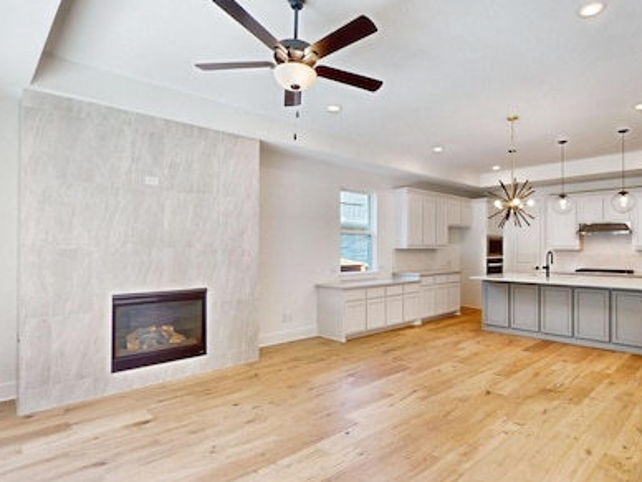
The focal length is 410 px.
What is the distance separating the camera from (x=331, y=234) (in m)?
6.28

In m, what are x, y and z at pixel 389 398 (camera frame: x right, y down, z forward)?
(0.62, 1.36, 3.48)

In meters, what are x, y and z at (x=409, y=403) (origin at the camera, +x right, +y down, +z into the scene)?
(0.77, 1.36, 3.35)

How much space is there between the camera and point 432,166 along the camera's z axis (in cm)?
685

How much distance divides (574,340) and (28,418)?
581cm

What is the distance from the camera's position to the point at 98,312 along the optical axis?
3977 millimetres

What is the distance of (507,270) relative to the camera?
26.1 ft

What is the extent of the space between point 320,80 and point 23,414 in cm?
368

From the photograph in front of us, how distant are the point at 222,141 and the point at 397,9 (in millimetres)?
2577

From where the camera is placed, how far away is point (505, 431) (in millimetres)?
2754

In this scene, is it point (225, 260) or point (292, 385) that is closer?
point (292, 385)

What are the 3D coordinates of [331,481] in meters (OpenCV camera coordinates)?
(0.08, 1.36, 2.32)

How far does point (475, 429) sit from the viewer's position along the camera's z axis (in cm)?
281

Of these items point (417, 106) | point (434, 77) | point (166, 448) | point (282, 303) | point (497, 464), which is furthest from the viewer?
point (282, 303)

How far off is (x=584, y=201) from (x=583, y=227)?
1.61 ft

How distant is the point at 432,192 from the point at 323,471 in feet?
18.9

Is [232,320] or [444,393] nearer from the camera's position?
[444,393]

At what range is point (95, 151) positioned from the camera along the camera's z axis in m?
3.94

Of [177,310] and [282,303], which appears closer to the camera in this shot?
[177,310]

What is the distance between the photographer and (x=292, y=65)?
8.08 ft

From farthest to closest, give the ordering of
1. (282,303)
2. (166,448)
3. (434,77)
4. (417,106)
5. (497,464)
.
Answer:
(282,303)
(417,106)
(434,77)
(166,448)
(497,464)

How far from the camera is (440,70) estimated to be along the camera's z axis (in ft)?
11.1

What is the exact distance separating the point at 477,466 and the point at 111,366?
129 inches
